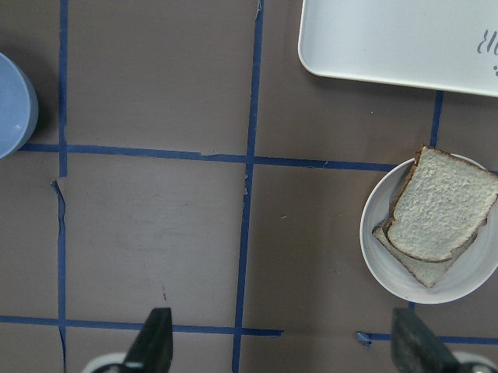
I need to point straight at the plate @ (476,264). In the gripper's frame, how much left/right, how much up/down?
Right: 11.6 inches, then down: 3.4 inches.

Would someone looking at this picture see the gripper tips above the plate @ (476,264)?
No.

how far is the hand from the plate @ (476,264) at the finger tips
17.7 inches.

